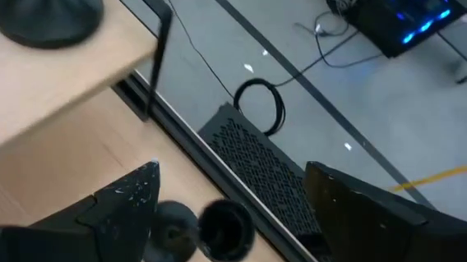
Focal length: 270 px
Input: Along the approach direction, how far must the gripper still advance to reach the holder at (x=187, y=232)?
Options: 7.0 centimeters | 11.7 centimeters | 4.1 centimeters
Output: 11.7 centimeters
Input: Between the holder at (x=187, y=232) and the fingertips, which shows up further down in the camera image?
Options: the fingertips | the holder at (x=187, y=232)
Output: the holder at (x=187, y=232)
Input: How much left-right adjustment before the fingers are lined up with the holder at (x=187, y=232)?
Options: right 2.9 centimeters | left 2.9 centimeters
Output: left 2.9 centimeters
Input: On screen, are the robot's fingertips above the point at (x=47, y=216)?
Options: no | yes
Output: yes
